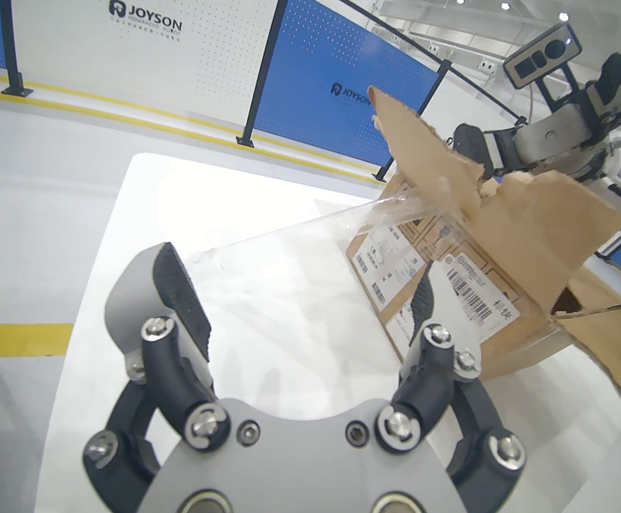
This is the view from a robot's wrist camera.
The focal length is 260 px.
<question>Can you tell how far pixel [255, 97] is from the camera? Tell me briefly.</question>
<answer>196.0 centimetres from the camera.</answer>
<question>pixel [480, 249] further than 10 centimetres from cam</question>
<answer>Yep.</answer>
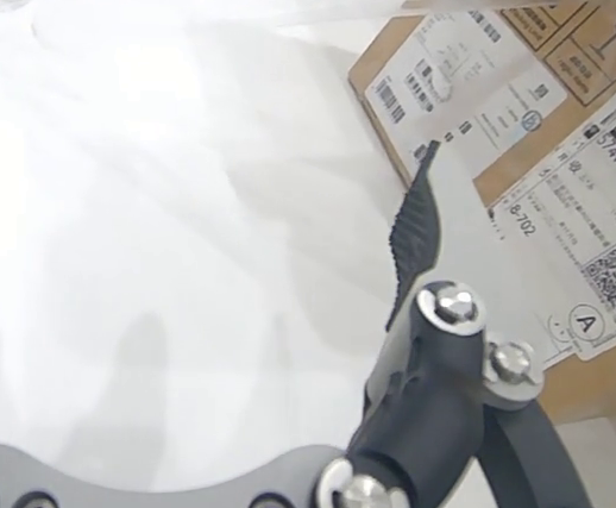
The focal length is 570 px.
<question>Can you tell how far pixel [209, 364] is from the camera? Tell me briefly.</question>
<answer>22.9 centimetres from the camera.</answer>
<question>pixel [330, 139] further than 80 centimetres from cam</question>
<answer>Nope.</answer>
